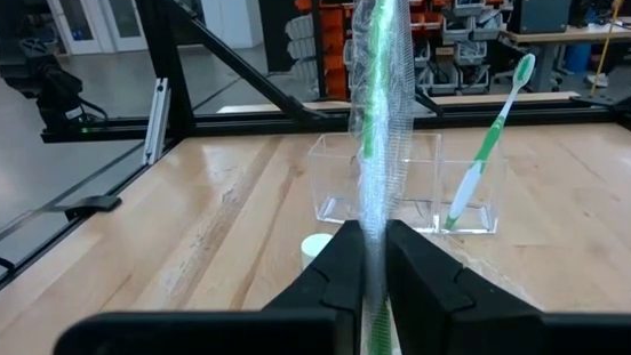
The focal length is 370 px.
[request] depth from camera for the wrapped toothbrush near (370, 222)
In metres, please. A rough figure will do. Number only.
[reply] 0.10
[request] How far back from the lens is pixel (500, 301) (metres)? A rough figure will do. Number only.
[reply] 0.06
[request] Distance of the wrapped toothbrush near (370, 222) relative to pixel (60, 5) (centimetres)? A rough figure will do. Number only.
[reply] 600
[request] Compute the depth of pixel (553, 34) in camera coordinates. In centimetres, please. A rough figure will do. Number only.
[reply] 180
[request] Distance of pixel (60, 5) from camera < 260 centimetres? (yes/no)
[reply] No
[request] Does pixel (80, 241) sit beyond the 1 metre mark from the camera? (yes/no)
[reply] No
